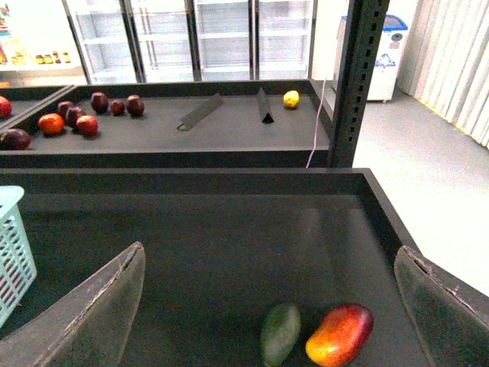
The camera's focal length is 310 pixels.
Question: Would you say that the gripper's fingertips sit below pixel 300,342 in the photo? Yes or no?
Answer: No.

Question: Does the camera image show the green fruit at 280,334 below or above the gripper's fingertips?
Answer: Below.

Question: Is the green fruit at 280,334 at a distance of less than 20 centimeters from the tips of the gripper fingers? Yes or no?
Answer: No.

